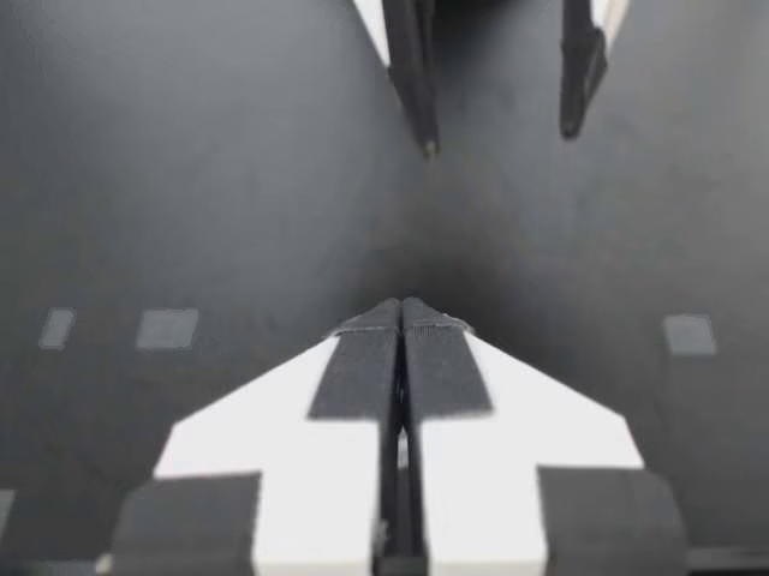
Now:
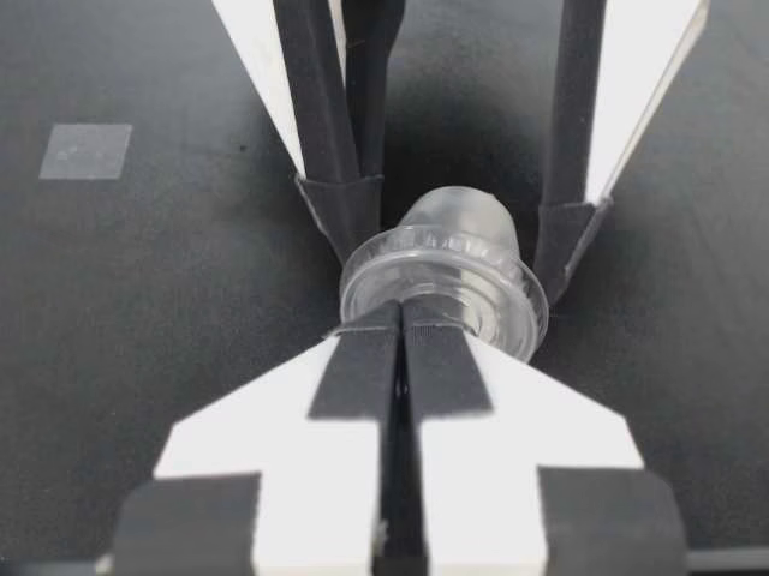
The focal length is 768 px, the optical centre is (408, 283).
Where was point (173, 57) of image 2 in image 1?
[224, 262]
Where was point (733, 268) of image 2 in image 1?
[600, 398]
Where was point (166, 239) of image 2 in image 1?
[222, 387]
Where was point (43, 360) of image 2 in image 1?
[142, 470]
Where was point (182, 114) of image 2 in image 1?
[231, 302]
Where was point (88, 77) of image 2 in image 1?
[167, 277]
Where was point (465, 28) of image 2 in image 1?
[422, 238]
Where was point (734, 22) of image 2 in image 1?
[604, 230]
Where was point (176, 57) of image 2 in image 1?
[226, 262]
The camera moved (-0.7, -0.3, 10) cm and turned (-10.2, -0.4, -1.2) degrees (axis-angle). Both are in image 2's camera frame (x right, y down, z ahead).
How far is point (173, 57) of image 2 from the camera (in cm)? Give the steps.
In image 1: (224, 262)
Lens distortion: small
With the camera's turn undone = (224, 262) rotated by (10.2, 0.4, 1.2) degrees = (228, 119)
Shift in y = 119 - 57 = 62 px
Pixels from centre = 119 - 283 = -164 px
Depth = (focal length * move down - pixels from centre * move ahead) / shift = (768 * (-0.3) - (-164) * 10) / 62 = (-230.4 - (-1640)) / 62 = 1409.6 / 62 = 22.7 cm
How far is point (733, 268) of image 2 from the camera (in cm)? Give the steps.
In image 1: (600, 398)
Lens distortion: small
With the camera's turn undone = (600, 398) rotated by (10.2, 0.4, 1.2) degrees = (603, 265)
Shift in x = 603 - 733 = -130 px
Pixels from centre = 603 - 408 = 195 px
Depth = (focal length * move right - pixels from centre * move ahead) / shift = (768 * (-0.7) - 195 * 10) / (-130) = (-537.6 - 1950) / (-130) = -2487.6 / (-130) = 19.1 cm
